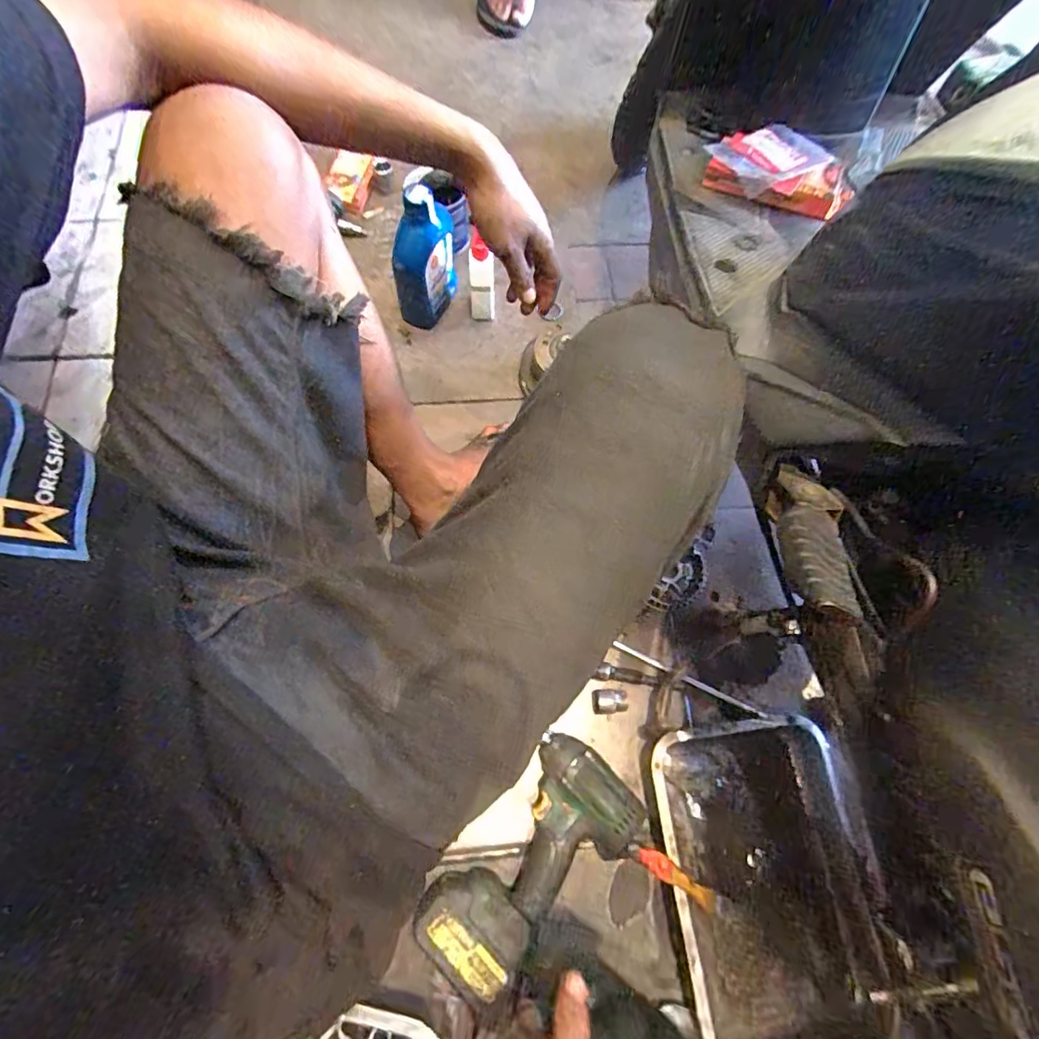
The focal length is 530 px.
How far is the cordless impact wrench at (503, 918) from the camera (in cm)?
55.7
